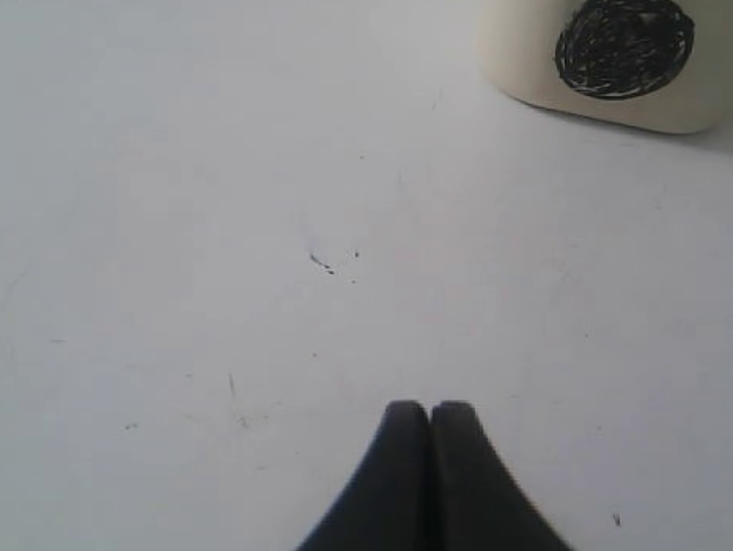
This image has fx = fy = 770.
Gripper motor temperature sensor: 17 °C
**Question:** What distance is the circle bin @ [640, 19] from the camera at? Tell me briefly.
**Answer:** 34.2cm or so.

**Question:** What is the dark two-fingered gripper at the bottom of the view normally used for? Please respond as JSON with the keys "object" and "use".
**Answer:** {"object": "gripper", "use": "grasping and holding objects"}

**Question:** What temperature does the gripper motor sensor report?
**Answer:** The gripper motor sensor reports a temperature of 17 °C.

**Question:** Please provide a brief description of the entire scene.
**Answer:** The view shows a pale, mostly empty surface with scattered small dark marks and scuffs. A beige object bearing a scribbled black round mark is partly visible in the upper right corner. Two dark gripper fingers, positioned side by side, extend into view from the bottom edge.

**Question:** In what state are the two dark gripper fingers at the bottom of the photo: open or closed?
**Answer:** Closed, or very nearly so

